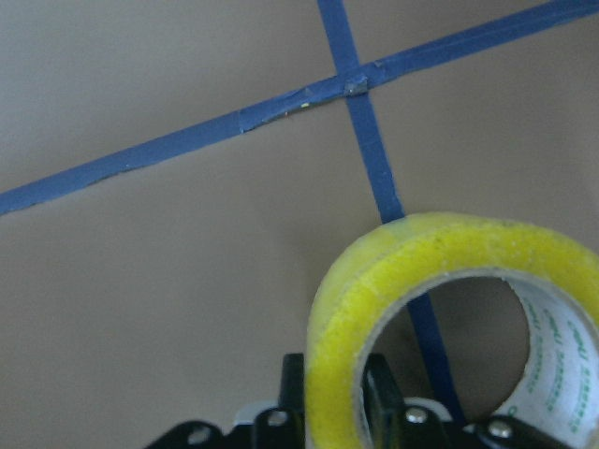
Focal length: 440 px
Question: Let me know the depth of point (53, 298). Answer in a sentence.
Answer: Measured from the camera, point (53, 298) is 194 mm away.

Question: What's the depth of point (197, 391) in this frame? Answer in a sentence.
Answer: The estimated depth of point (197, 391) from the camera is 193 mm.

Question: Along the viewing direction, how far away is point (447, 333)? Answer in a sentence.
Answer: In camera coordinates, point (447, 333) has a depth of 185 mm.

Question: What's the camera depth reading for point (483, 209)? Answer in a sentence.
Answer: From the lens, point (483, 209) is about 179 mm away.

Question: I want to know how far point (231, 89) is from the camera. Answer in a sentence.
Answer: Point (231, 89) appears at a camera distance of 181 mm.

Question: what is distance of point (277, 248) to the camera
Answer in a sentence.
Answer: From the viewpoint of this photo, point (277, 248) is 186 mm away.

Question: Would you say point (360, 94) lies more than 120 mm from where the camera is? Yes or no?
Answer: yes

